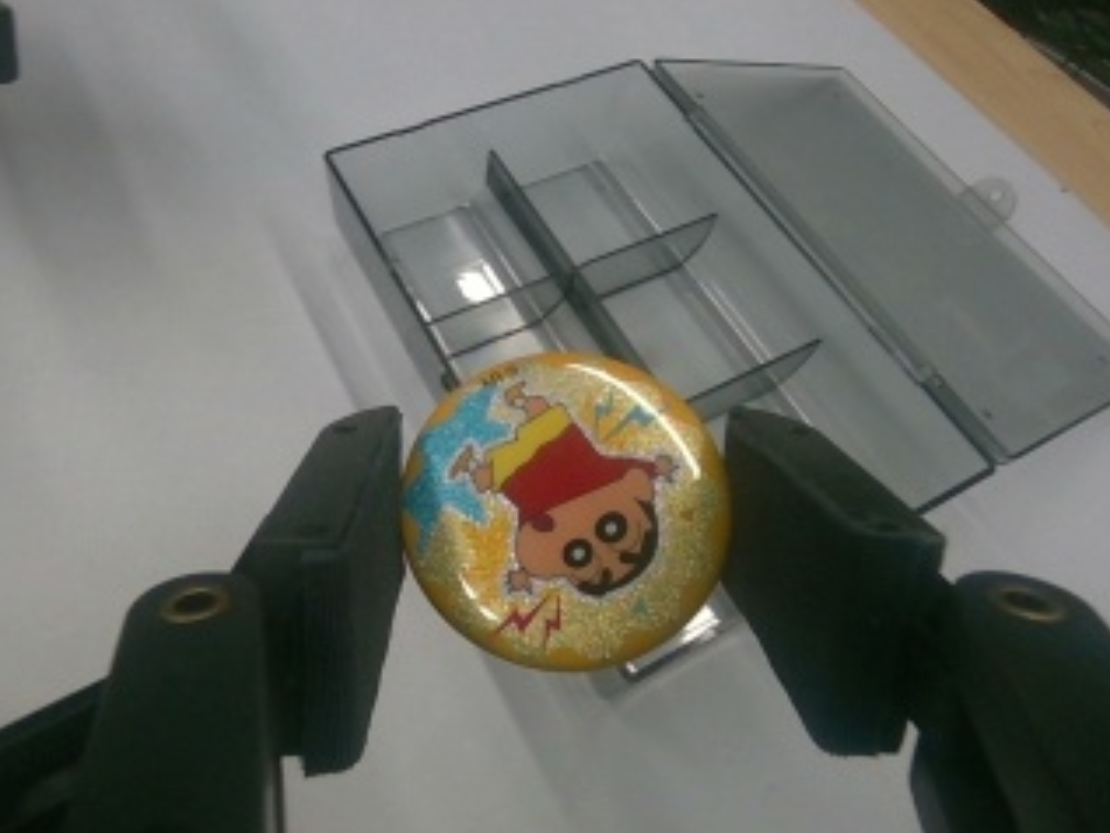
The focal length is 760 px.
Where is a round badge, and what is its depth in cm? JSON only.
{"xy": [569, 491], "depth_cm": 8.4}
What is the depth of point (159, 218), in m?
0.279
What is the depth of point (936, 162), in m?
0.326
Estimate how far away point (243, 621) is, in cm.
6.2
